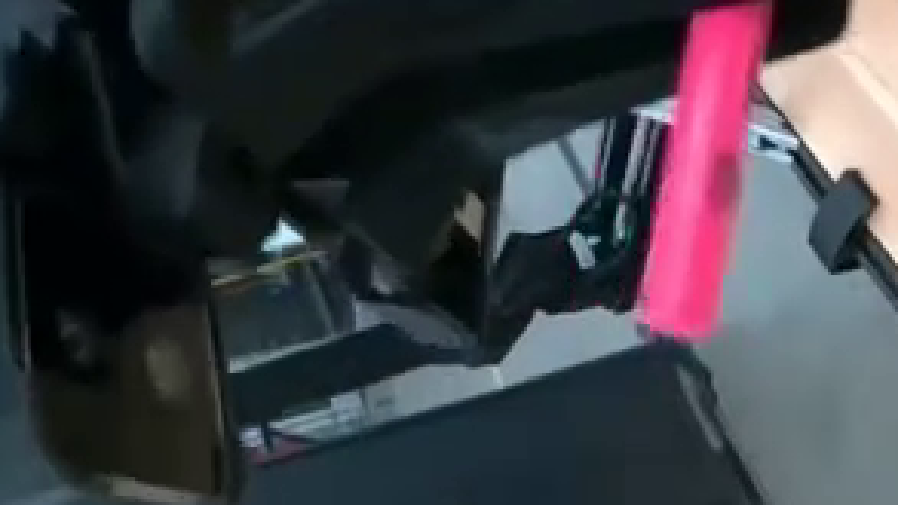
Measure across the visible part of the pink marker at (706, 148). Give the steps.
Physical size ≈ 4.1 cm
Endpoints: (674, 334), (732, 5)
Size in the image = √((732 - 674)² + (334 - 5)²) = 334 px
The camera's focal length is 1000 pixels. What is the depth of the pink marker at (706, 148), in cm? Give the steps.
Distance = focal length · physical size / size in the image = 1000 · 4.1 / 334 = 12.3 cm
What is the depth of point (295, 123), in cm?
12.6
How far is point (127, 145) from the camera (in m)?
0.134
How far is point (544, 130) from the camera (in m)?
0.150
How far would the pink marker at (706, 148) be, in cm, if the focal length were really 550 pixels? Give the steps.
Distance = focal length · physical size / size in the image = 550 · 4.1 / 334 = 6.8 cm
